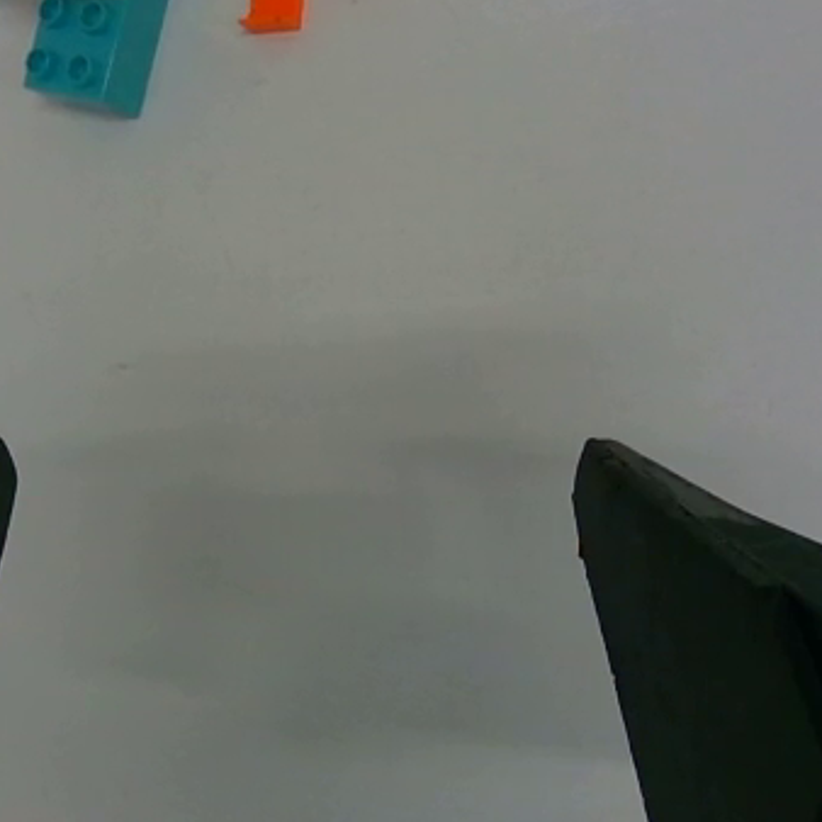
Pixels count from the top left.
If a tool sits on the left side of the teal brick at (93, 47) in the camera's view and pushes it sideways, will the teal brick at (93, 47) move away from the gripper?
No.
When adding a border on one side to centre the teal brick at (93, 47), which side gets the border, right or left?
Left.
